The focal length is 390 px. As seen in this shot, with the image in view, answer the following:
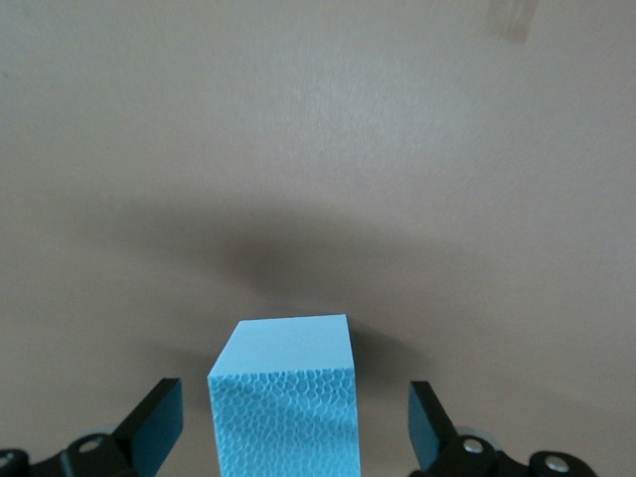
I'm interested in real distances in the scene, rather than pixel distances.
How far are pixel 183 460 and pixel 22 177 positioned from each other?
0.178m

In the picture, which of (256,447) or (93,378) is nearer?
(256,447)

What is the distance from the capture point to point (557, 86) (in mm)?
184

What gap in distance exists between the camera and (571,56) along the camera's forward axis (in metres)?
0.181

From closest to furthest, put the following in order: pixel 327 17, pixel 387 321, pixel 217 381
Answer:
1. pixel 217 381
2. pixel 327 17
3. pixel 387 321

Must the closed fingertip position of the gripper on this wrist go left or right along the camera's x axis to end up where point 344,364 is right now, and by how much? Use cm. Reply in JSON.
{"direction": "right", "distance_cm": 1.9}

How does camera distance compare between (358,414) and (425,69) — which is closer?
(425,69)

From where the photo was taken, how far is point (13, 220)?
0.196m

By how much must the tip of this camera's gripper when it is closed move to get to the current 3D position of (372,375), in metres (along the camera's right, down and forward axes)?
(0.039, 0.011, 0.049)

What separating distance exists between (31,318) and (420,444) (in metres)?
0.207

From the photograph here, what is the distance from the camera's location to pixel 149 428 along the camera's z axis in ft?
0.401

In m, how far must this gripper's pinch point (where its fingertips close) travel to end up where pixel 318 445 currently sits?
0.025

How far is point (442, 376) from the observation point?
214 millimetres

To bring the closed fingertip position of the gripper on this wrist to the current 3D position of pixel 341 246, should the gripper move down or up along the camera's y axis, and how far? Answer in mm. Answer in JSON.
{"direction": "up", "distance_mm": 60}

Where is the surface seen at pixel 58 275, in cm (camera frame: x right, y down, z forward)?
(-13.9, 1.7, 20.2)

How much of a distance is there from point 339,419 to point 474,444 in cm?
5.5

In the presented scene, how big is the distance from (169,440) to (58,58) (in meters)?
0.179

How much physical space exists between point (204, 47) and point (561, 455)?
20.5cm

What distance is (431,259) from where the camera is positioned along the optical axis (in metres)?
0.201

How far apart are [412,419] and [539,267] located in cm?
11.3

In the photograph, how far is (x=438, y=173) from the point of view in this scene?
7.56 inches

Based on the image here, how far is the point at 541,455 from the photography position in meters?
0.099

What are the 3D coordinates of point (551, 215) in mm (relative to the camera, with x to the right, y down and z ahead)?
(118, -14, 196)

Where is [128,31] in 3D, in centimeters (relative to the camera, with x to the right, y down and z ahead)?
(-9.0, -9.9, 17.9)

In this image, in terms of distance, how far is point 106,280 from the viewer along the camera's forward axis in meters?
0.203

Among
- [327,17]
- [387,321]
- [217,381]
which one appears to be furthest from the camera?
[387,321]

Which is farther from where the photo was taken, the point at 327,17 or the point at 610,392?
the point at 610,392
